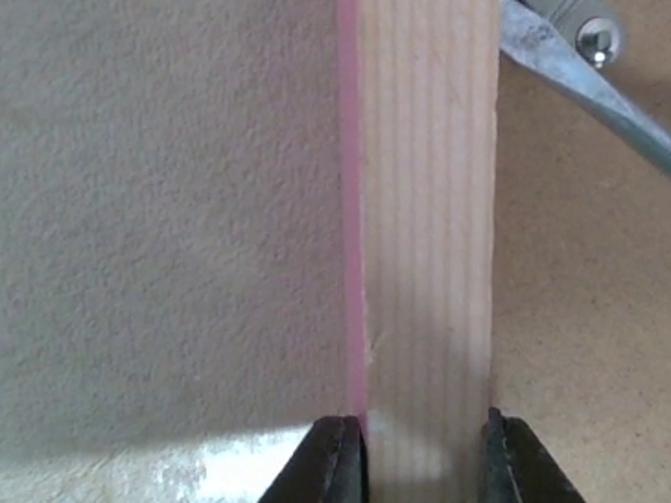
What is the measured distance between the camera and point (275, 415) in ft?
0.347

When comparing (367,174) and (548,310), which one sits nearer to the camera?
(367,174)

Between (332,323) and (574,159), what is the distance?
4.1cm

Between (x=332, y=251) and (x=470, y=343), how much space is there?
2.6 cm

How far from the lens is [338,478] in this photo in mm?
76

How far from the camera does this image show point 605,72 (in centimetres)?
9.4

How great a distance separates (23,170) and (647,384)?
9.5cm

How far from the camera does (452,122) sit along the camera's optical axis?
0.240ft

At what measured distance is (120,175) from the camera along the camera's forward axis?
9.3 cm

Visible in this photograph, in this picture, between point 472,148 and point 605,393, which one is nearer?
point 472,148

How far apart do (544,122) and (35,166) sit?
66mm

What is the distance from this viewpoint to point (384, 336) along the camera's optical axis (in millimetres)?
81

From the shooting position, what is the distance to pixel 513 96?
0.308 ft

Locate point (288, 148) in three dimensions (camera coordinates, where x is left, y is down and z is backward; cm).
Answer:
(0.6, -1.3, -9.4)

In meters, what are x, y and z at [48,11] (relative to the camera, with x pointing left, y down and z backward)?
(0.033, -0.028, -0.086)

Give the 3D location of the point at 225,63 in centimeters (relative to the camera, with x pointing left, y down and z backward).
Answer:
(1.3, -2.3, -9.0)

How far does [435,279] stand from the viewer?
7.9 centimetres

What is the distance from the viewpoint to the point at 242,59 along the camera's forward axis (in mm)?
90

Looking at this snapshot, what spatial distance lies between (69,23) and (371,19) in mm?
39

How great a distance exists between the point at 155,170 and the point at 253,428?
0.039m

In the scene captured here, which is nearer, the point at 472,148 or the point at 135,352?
the point at 472,148
